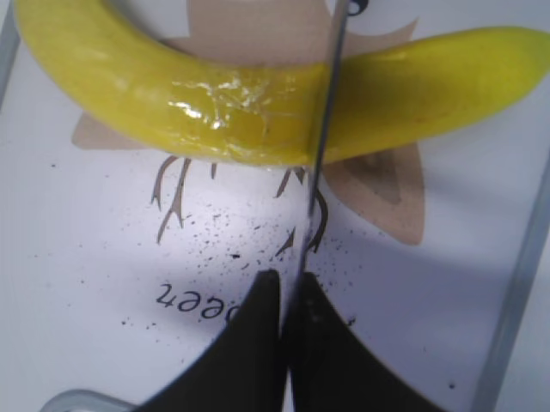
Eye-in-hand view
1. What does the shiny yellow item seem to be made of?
Glossy plastic, like a toy
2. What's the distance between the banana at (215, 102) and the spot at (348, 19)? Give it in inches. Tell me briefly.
Around 2.5 in, point to point.
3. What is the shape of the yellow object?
Long and curved
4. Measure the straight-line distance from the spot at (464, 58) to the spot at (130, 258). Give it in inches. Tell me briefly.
Roughly 4.9 in in a straight line.
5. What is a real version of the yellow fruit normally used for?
It is normally peeled and eaten as food.
